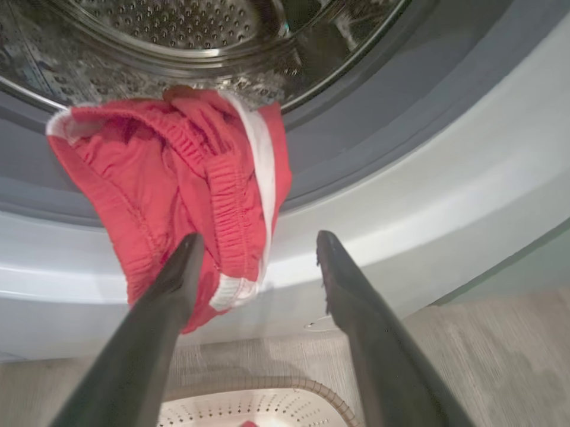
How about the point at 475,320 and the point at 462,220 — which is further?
the point at 475,320

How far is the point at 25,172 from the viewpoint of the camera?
165mm

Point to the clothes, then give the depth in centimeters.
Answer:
(174, 178), 16.9 centimeters

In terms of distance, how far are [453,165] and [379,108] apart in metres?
0.06

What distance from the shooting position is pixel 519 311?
604 millimetres

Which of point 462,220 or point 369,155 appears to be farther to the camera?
point 462,220

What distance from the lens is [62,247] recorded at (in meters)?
0.20

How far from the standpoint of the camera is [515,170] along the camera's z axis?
0.19 m

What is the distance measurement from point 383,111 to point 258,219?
9.3 centimetres

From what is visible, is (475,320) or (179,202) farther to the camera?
(475,320)

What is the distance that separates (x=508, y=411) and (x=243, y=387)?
1.500 feet

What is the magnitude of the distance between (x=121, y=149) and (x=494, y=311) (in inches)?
27.74

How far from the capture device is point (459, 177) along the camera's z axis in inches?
7.74

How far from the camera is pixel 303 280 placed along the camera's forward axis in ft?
0.87

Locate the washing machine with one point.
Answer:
(424, 196)

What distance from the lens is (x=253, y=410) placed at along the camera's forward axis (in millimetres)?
371

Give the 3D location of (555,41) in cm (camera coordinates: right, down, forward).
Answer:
(12.0, -7.6, 12.8)

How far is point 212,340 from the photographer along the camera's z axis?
1.327 feet

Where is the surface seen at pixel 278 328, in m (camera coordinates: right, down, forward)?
(-0.009, 0.150, 0.387)
